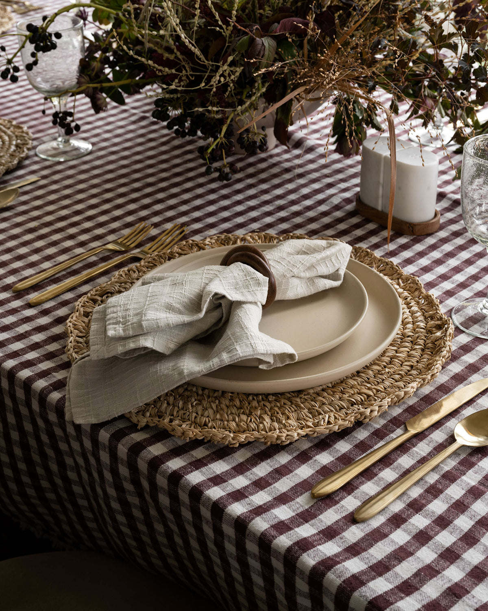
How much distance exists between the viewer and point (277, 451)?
59 centimetres

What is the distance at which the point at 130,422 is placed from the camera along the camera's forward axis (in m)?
0.63

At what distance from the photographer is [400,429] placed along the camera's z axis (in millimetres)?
610

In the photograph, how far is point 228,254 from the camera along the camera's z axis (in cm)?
71

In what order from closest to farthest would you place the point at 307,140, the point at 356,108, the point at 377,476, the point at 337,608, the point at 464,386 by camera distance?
the point at 337,608, the point at 377,476, the point at 464,386, the point at 356,108, the point at 307,140

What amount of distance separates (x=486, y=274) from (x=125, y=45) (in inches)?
30.2

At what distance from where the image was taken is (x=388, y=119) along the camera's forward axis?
2.57ft

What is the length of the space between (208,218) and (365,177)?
0.92 ft

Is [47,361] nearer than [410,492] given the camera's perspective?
No

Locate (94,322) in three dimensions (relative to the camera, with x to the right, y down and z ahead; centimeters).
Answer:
(-17, 2, 66)

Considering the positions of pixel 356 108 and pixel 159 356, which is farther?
pixel 356 108

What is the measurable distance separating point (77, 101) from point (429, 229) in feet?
3.24

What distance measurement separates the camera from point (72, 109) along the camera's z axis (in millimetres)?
1432

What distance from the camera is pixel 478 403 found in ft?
2.10

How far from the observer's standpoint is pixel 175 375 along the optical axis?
0.58 m

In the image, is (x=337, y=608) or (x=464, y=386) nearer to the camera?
(x=337, y=608)

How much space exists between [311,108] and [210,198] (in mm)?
268

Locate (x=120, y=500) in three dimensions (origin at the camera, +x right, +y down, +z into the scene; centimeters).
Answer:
(-14, 22, 65)

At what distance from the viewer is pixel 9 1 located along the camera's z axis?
2.13m

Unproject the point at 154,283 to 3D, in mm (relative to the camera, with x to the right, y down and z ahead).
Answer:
(-103, -25, 678)

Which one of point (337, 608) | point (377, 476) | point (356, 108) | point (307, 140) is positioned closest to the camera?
point (337, 608)

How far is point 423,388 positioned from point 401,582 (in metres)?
0.25

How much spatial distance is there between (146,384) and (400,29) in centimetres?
73
